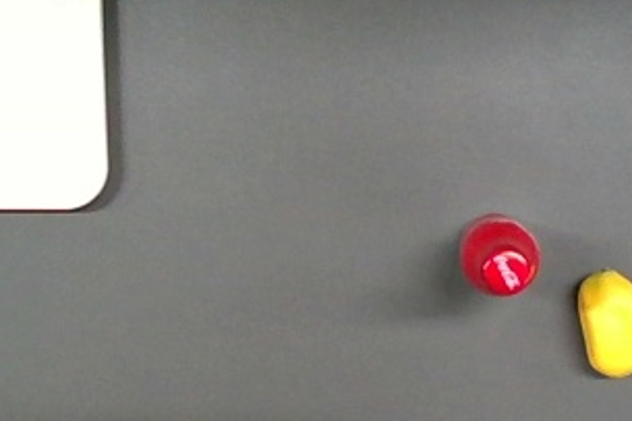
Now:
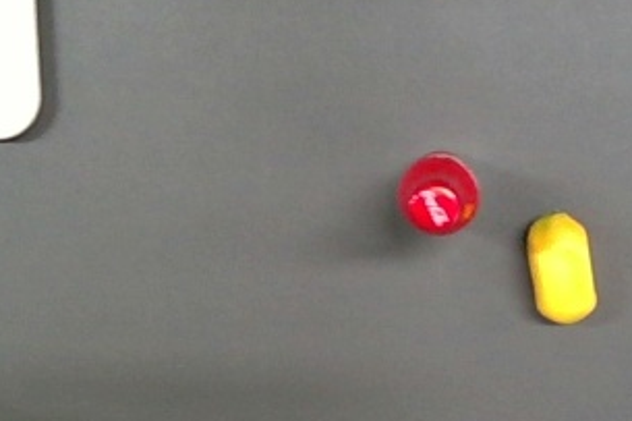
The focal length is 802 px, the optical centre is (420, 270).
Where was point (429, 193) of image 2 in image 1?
[501, 258]
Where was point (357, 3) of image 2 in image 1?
[410, 74]
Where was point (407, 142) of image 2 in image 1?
[459, 204]
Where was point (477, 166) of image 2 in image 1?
[531, 228]
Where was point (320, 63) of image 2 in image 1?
[375, 131]
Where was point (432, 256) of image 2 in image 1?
[488, 313]
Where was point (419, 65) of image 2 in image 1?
[470, 132]
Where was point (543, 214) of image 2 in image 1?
[594, 272]
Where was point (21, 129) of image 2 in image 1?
[89, 199]
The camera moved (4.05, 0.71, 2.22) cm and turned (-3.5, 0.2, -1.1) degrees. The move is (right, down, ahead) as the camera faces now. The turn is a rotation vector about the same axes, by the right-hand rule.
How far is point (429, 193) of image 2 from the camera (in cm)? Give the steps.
Match in image 1: (501, 258)
Lens distortion: small
Without the rotation = (501, 258) rotated by (3.5, -0.2, 1.1) degrees = (499, 210)
Shift in x = 499 - 429 = 70 px
Pixels from centre = 499 - 420 = 79 px
Depth = (focal length * move right - pixels from centre * move ahead) / shift = (802 * 4.05 - 79 * 2.22) / 70 = (3248.1 - 175.38) / 70 = 3072.72 / 70 = 43.9 cm
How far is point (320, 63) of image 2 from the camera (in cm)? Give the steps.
Match in image 1: (375, 131)
Lens distortion: small
Without the rotation = (375, 131) rotated by (3.5, -0.2, 1.1) degrees = (375, 79)
Shift in x = 375 - 320 = 55 px
Pixels from centre = 375 - 420 = -45 px
Depth = (focal length * move right - pixels from centre * move ahead) / shift = (802 * 4.05 - (-45) * 2.22) / 55 = (3248.1 - (-99.9)) / 55 = 3348 / 55 = 60.9 cm
